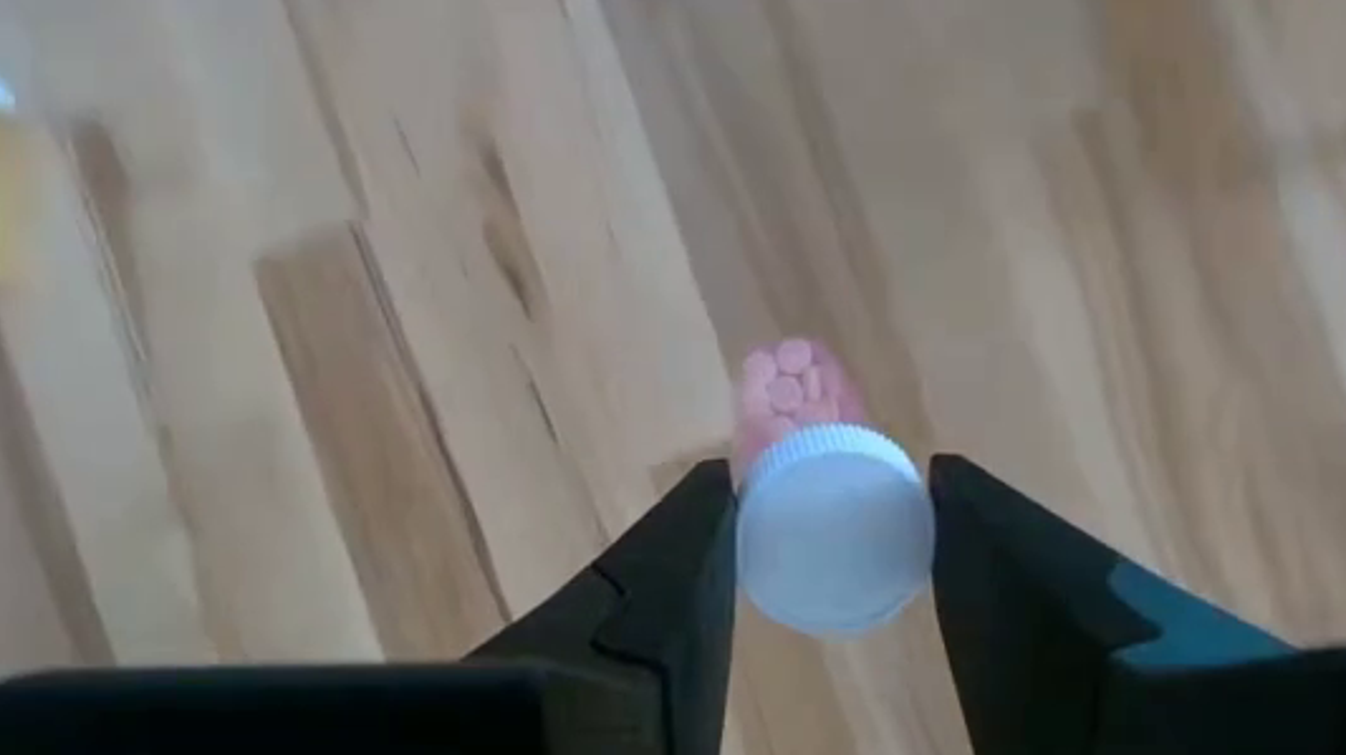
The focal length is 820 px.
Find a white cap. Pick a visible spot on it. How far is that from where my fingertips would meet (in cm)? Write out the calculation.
Where the fingertips would meet: pixel (838, 491), depth: about 10.9 cm
White cap: pixel (834, 513), depth: about 10.0 cm
Forward = object depth - fingertip depth = 10.0 - 10.9 = -0.9 cm
Right of the fingertips: about -0.1 cm
Down from the fingertips: about 0.1 cm
Total distance = sqrt(forward^2 + right^2 + down^2) = sqrt((-0.9)^2 + (-0.1)^2 + 0.1^2) = 0.9 cm
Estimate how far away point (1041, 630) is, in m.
0.069
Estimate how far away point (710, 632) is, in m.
0.079
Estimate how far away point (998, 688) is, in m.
0.078
